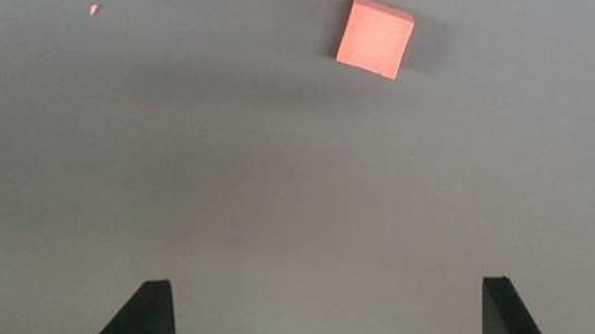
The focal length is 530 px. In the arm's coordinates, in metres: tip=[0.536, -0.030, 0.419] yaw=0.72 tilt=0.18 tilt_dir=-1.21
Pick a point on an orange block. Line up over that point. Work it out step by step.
Orange block: at (376, 37)
Going straight down, the gripper lands at: (372, 50)
Error right in the image ≈ 0.005 m
Error up in the image ≈ 0.014 m
Image right, in the arm's axes = (cos(yaw), sin(yaw)) = (cos(0.72), sin(0.72)) = (0.752, 0.659)
Image up, in the arm's axes = (-sin(yaw), cos(yaw)) = (-0.659, 0.752)
Move = error right · image right + error up · image up = 0.005 · (0.752, 0.659) + 0.014 · (-0.659, 0.752) = (-0.005, 0.014) m
Target = tip + move = (0.536, -0.030) + (-0.005, 0.014) = (0.531, -0.016) m
Length of the move = √((-0.005)² + 0.014²) = 0.015 m
Lined up already (within 0.02 m)? 0.015 < 0.02, so yes
